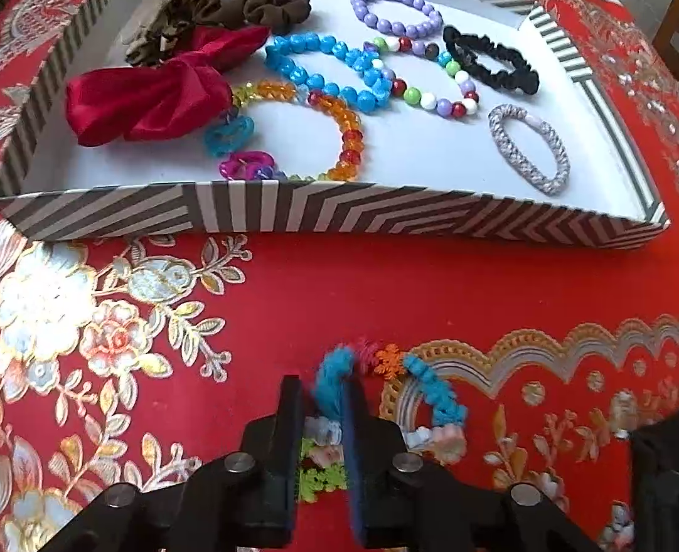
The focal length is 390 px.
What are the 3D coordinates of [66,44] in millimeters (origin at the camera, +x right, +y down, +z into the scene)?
(-136, -122, 134)

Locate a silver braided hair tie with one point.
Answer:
(528, 148)

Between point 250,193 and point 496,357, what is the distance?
117mm

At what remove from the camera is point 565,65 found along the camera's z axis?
22.9 centimetres

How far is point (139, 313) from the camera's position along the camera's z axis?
0.426 ft

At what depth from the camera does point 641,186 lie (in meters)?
0.183

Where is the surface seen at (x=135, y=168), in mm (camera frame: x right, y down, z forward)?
(-88, -48, 148)

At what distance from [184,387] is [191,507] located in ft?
0.229

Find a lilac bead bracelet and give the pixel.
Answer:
(396,14)

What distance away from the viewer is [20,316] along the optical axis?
11.8 centimetres

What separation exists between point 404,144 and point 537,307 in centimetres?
10.1

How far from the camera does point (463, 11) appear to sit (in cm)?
25.8

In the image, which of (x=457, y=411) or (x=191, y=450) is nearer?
(x=191, y=450)

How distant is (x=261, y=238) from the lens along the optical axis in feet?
0.493

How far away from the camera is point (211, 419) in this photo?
0.401ft

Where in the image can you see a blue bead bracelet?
(324, 70)

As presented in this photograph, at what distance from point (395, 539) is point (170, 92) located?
17.0 centimetres

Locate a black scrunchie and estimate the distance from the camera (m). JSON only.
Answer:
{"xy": [491, 58], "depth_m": 0.235}

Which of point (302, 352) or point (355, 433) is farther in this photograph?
point (302, 352)

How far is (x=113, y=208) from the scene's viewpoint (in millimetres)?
113

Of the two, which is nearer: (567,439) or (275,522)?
(275,522)

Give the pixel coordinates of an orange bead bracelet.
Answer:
[343,127]

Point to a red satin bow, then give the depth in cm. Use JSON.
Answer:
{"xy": [149, 92], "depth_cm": 13.4}
